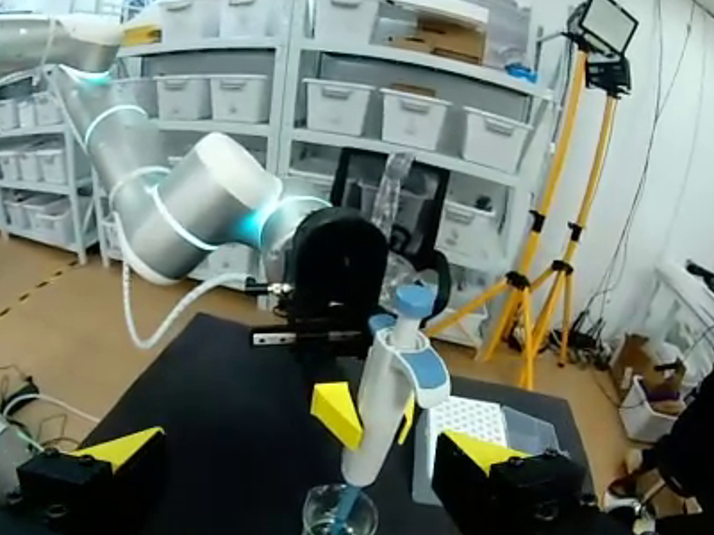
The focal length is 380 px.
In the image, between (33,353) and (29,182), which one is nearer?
(33,353)

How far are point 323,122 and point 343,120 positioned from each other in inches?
3.35

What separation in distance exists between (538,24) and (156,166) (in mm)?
2113

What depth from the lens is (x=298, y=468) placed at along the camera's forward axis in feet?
1.277

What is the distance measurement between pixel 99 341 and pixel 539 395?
70.77 inches

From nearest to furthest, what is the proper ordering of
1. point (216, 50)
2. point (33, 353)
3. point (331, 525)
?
point (331, 525)
point (33, 353)
point (216, 50)

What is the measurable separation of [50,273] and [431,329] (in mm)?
2360

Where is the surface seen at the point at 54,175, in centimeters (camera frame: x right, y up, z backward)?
(-194.9, 67.5, -184.3)

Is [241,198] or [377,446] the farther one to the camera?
[241,198]

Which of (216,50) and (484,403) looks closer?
(484,403)

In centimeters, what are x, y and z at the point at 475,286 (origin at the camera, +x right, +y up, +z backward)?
(64.9, -9.1, -198.6)

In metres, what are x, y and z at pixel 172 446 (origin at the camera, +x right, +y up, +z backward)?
(-0.216, -0.212, -0.372)

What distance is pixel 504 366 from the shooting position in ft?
6.293

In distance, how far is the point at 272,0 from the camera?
1.365 m

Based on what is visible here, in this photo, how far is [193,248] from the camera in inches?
14.34

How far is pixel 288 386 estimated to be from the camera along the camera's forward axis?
509mm

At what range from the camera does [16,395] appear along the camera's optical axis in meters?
1.016

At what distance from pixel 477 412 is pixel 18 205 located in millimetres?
3231

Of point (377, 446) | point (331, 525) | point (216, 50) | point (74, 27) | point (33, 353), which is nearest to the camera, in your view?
point (377, 446)

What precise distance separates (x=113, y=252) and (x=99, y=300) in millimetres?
399

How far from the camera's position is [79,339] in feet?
4.728

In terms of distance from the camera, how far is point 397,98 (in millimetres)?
1442

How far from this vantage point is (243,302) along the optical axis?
196.5 centimetres
